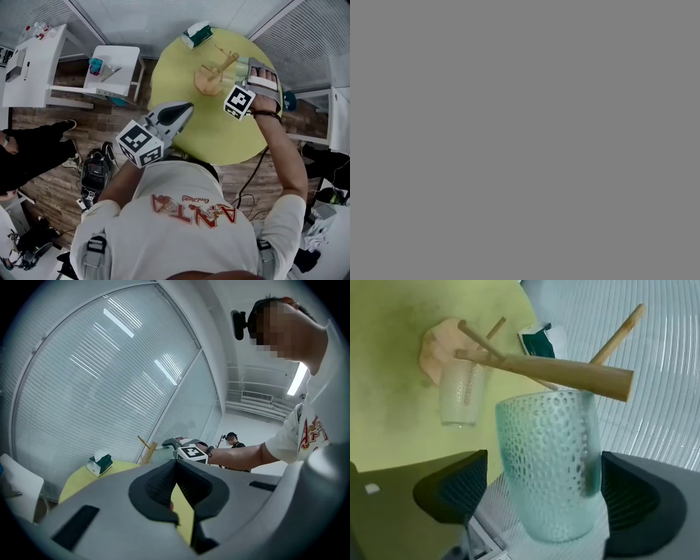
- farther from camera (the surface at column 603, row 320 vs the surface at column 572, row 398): the surface at column 603, row 320
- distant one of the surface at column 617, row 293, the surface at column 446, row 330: the surface at column 617, row 293
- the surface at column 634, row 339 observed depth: 0.314 m
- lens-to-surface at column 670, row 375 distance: 0.259 m
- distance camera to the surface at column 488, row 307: 0.255 m
